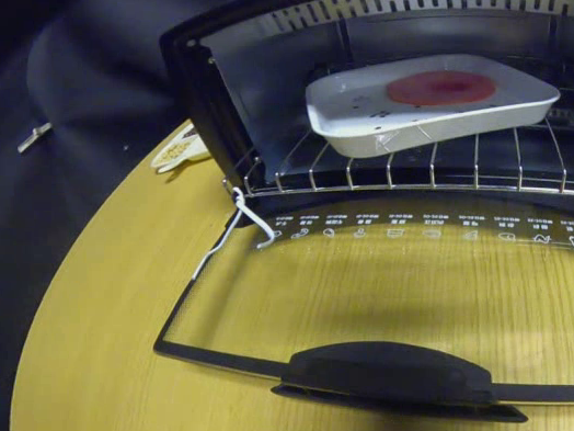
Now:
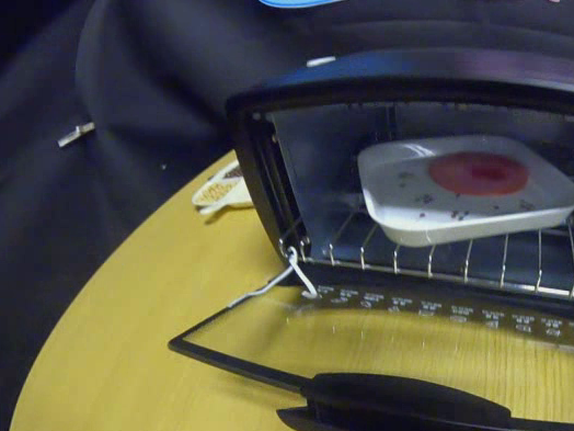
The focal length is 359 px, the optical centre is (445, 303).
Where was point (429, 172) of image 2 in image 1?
[387, 93]
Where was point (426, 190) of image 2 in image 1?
[383, 107]
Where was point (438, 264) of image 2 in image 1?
[400, 174]
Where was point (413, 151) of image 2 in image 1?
[369, 79]
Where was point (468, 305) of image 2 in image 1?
[441, 212]
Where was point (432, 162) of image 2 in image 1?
[389, 85]
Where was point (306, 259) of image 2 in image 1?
[254, 194]
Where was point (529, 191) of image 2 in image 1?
[498, 97]
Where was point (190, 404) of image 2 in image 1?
[158, 366]
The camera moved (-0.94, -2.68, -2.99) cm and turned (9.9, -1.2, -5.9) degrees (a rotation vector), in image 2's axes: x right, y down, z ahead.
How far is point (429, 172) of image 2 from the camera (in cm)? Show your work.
In image 1: (387, 93)
Lens distortion: too large to triangulate
Depth ≈ 27.8 cm
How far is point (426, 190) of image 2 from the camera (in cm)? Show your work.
In image 1: (383, 107)
Lens distortion: too large to triangulate
Depth ≈ 25.8 cm
